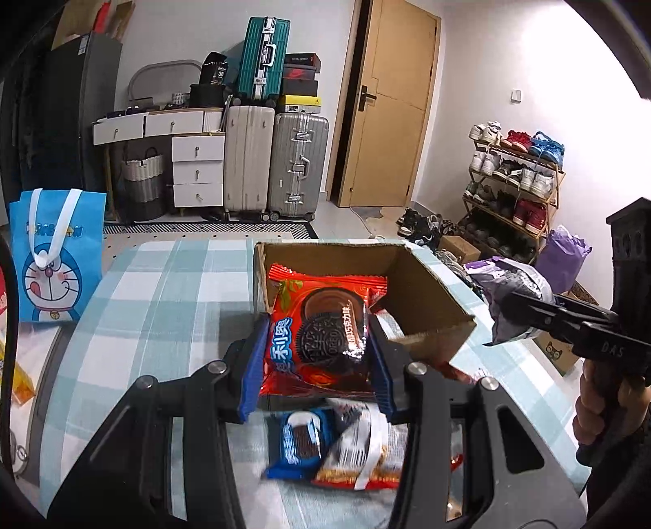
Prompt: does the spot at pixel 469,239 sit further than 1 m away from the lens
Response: yes

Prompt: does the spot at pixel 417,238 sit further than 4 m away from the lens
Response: no

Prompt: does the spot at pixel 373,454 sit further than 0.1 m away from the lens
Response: yes

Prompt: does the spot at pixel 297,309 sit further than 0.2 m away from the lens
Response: no

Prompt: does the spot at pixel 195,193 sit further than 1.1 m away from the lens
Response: yes

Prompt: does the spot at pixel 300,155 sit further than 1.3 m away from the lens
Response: yes

